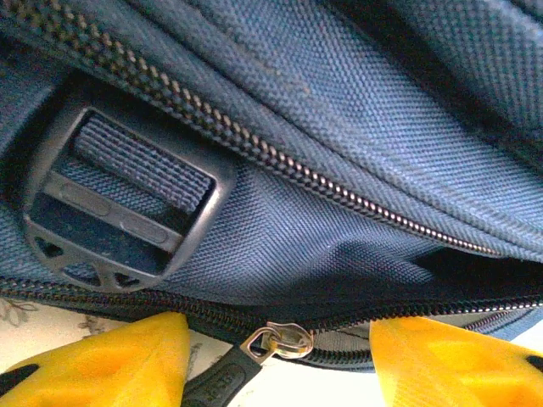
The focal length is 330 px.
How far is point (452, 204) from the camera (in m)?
0.07
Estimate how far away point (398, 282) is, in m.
0.09
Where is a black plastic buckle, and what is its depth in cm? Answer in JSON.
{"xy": [120, 250], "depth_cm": 6.6}
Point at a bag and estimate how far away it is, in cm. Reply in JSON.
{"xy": [236, 164], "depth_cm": 6.6}
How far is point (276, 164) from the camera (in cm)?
6.1
